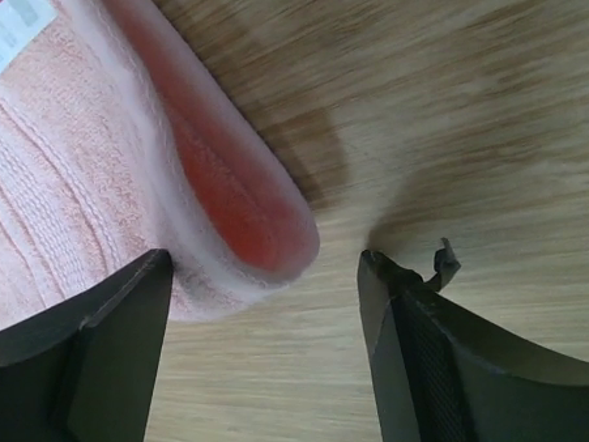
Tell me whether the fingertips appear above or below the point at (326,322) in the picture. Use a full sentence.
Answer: In the picture, the fingertips are above the point at (326,322).
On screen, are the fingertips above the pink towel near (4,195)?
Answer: No.
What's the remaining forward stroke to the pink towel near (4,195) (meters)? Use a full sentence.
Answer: Along where the gripper points, the separation between its tips and the pink towel near (4,195) is 0.043 meters.
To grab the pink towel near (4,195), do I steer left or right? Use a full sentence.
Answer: Measured against the claw, the pink towel near (4,195) lies left.
